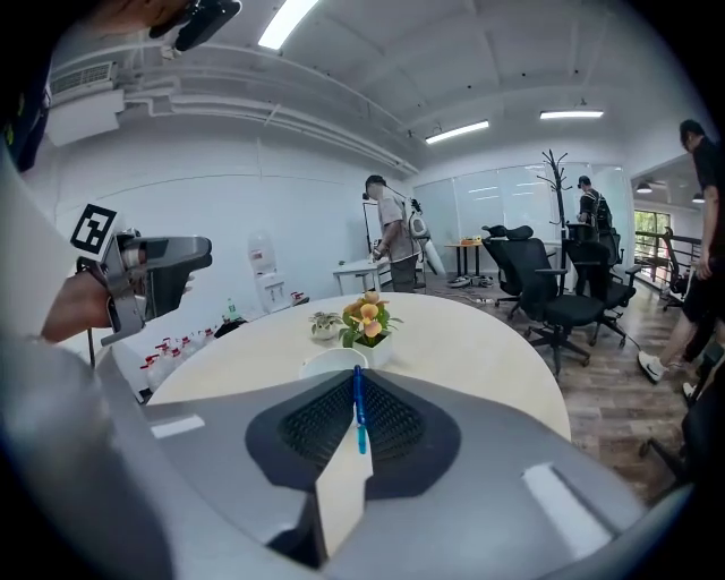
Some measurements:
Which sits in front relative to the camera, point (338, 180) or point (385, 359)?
point (385, 359)
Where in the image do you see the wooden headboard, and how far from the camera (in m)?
I can't tell, because I don't see any wooden headboard.
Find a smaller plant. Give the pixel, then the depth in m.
(324, 325), 0.4 m
